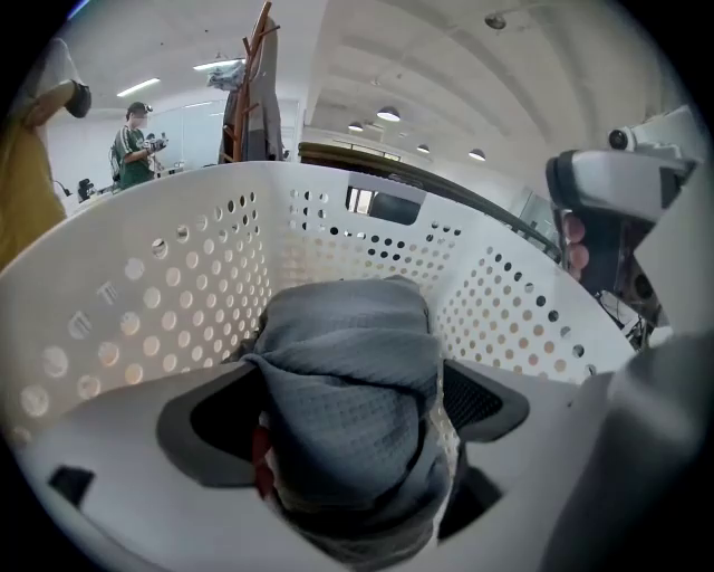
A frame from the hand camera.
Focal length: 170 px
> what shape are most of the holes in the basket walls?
Most of the holes are round.
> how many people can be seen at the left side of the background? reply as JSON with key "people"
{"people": 2}
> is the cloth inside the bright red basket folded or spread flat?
The basket is white, not red, and the cloth in it is bunched up rather than spread flat.
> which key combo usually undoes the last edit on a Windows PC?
Ctrl+Z
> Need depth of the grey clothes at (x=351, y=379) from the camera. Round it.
about 10 centimetres
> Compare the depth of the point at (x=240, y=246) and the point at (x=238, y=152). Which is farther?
the point at (x=238, y=152)
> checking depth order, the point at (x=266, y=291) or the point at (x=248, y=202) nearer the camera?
the point at (x=248, y=202)
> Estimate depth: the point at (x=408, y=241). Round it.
about 18 centimetres
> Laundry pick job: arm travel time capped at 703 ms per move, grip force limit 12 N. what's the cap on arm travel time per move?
The arm travel time is capped at 703 ms per move.
